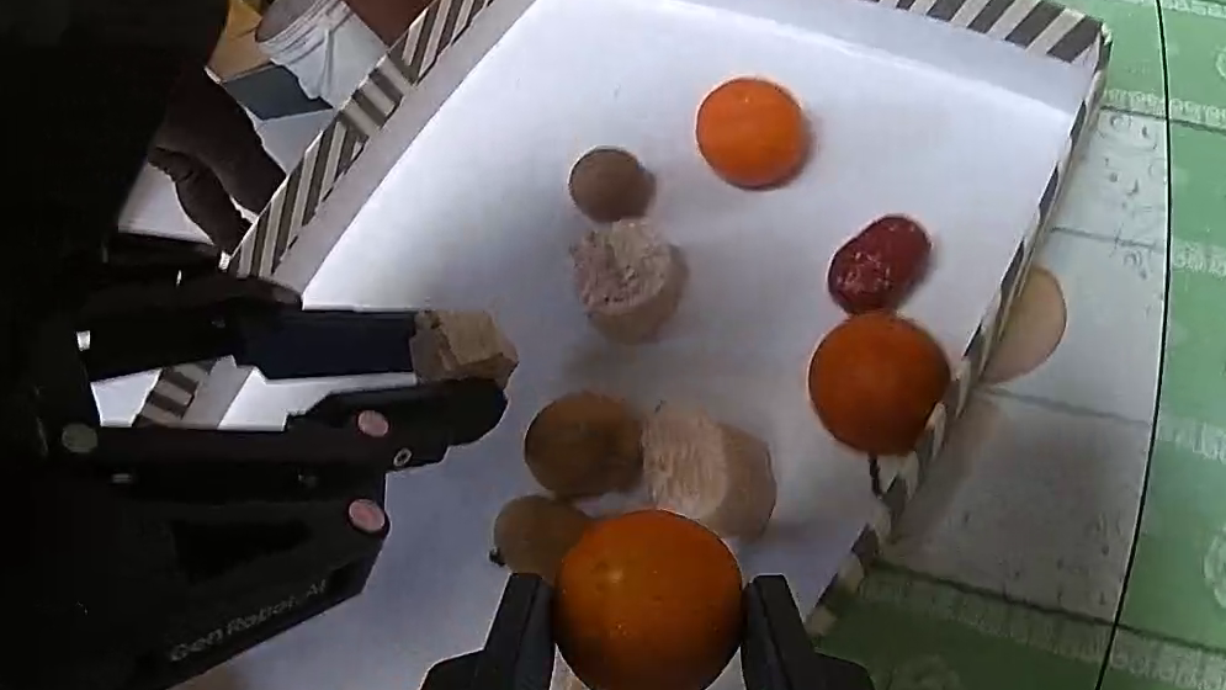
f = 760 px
To grasp the red date @ (x=884, y=261), what opening width is needed? Report lengths in centimetres. Reply in plain English.
Answer: Something like 1.9 cm.
the brown fruit @ (x=583, y=445) broader than 1 cm
Answer: yes
Please compare the orange fruit @ (x=652, y=589) and the tray and say which is nearer to the camera. Reply in plain English.
Answer: The orange fruit is closer.
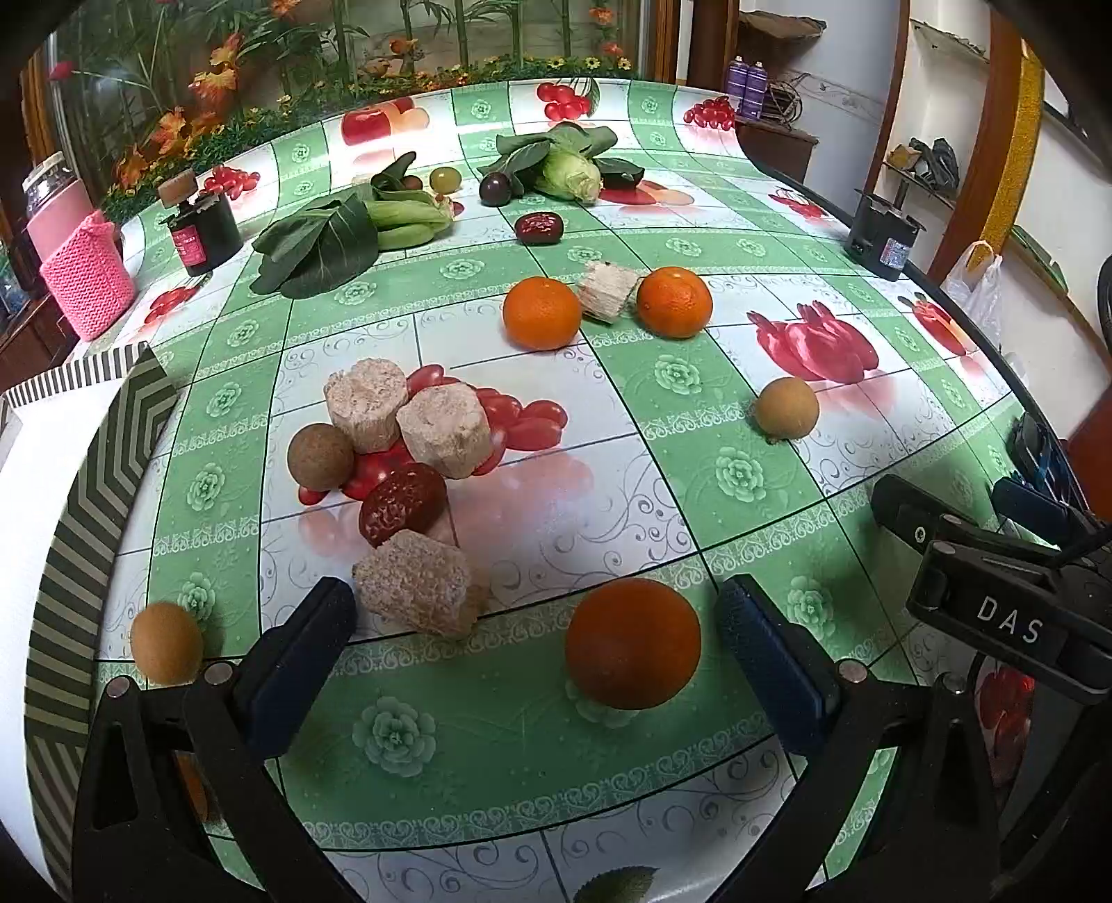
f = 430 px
To grasp the orange fruit @ (x=542, y=312), what opening width is needed? Report lengths in centimetres. Reply in plain English.
Answer: Something like 3.0 cm.
Please compare the orange fruit @ (x=542, y=312) and the tan round fruit @ (x=785, y=409) and say which is nearer to the camera. Reply in plain English.
Answer: The tan round fruit is closer.
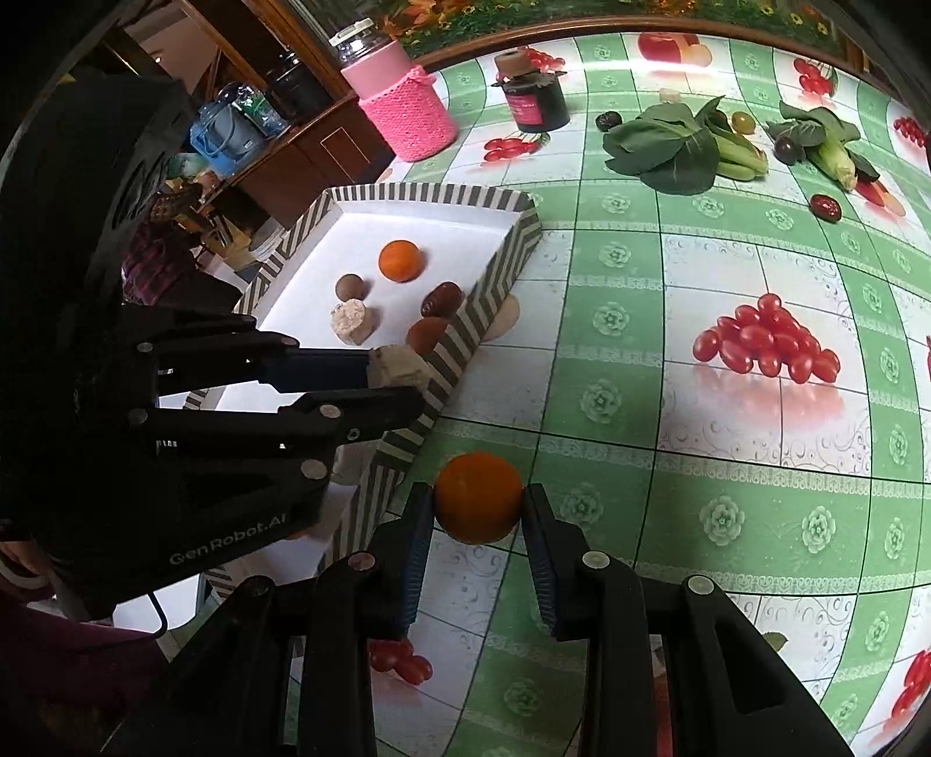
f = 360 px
Please compare the brown fruit @ (x=425, y=332) and the orange fruit @ (x=480, y=490) and say which is nearer to the camera. Reply in plain English.
Answer: The orange fruit is closer.
